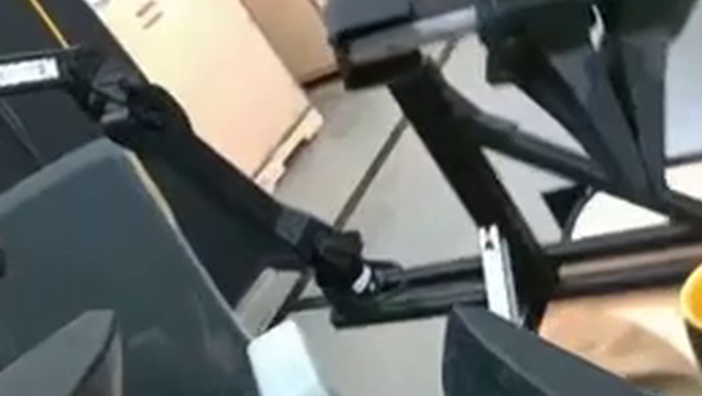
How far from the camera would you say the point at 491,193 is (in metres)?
0.890

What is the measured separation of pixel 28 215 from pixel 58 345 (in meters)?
1.506

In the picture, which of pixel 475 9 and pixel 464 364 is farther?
pixel 475 9

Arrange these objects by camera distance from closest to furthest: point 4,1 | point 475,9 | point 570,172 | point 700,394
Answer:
point 475,9, point 700,394, point 570,172, point 4,1

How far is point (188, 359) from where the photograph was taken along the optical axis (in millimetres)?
1604

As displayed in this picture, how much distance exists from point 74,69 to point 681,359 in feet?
2.061

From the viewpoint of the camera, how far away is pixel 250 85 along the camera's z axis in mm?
3776

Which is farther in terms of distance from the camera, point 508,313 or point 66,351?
point 508,313

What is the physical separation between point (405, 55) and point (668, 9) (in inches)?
3.63

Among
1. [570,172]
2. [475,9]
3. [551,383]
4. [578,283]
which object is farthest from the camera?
[578,283]

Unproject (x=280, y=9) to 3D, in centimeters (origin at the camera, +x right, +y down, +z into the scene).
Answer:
(-33.5, -86.6, 404.2)

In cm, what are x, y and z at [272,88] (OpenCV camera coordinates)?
(-35.8, -48.4, 387.6)

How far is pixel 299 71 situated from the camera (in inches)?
164.63

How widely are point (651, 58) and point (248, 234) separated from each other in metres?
0.738

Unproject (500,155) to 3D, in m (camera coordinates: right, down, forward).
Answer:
(0.138, -0.041, 0.885)

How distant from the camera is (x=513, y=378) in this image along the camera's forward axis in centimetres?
9.0

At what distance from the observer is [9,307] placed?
1608 mm

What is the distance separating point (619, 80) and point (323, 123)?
3.919m

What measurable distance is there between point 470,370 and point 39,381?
4.7 cm

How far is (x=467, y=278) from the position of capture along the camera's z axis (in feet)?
3.453

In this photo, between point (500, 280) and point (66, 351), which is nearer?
point (66, 351)

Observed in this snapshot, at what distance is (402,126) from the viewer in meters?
3.815

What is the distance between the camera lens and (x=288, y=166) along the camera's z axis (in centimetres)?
401.6
